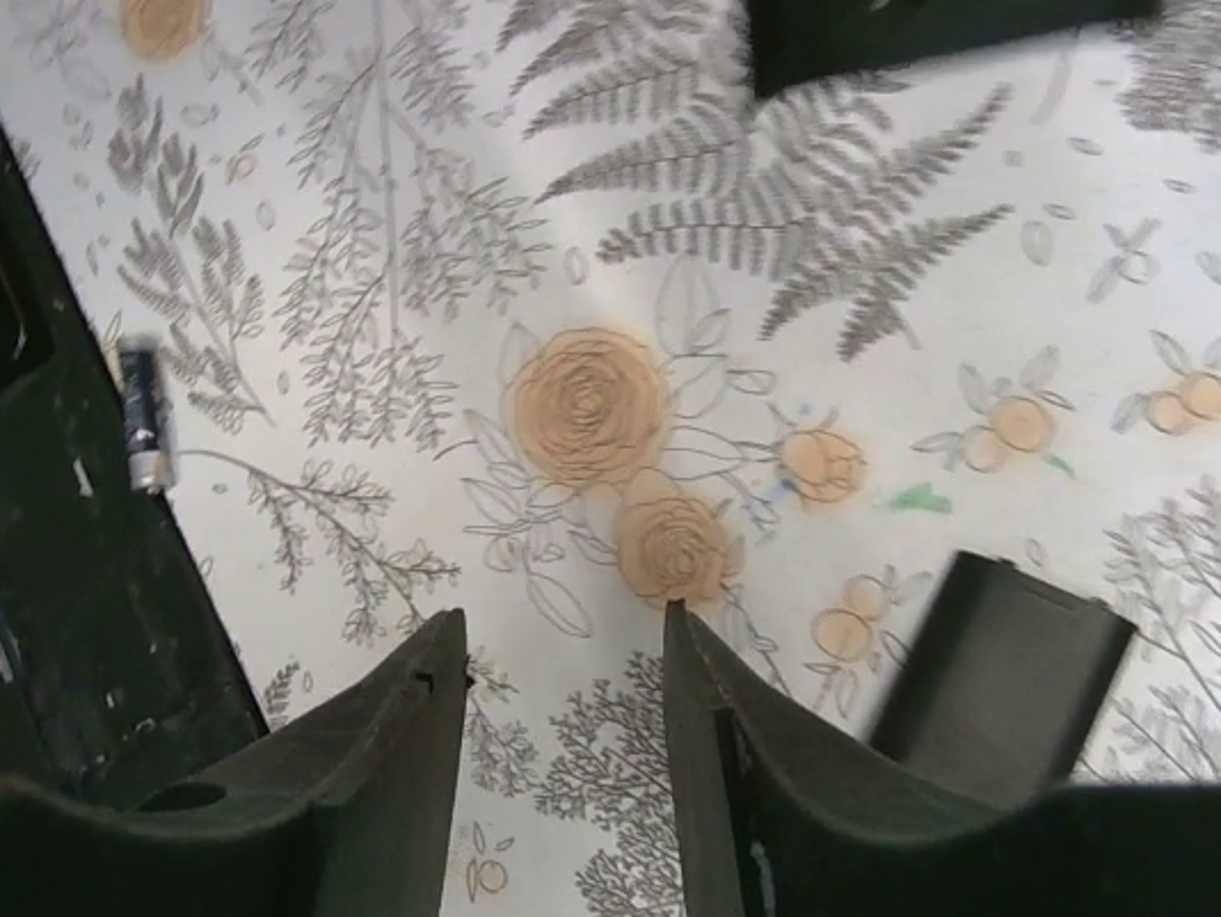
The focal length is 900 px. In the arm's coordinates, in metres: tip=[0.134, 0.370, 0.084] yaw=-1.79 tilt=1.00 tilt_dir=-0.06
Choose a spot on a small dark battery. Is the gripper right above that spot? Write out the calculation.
Small dark battery: at (142, 389)
Where the gripper would land: (634, 626)
Offset right in the picture ≈ -0.136 m
Offset up in the picture ≈ 0.064 m
Picture right, in the arm's axes = (cos(yaw), sin(yaw)) = (cos(-1.79), sin(-1.79)) = (-0.217, -0.976)
Picture up, in the arm's axes = (-sin(yaw), cos(yaw)) = (0.976, -0.217)
Move = offset right × picture right + offset up × picture up = -0.136 × (-0.217, -0.976) + 0.064 × (0.976, -0.217) = (0.092, 0.119) m
New position = tip + move = (0.134, 0.370) + (0.092, 0.119) = (0.226, 0.489) m
Length of the move = √(0.092² + 0.119²) = 0.150 m
Lined up (within 0.02 m)? 0.150 ≥ 0.02, so no
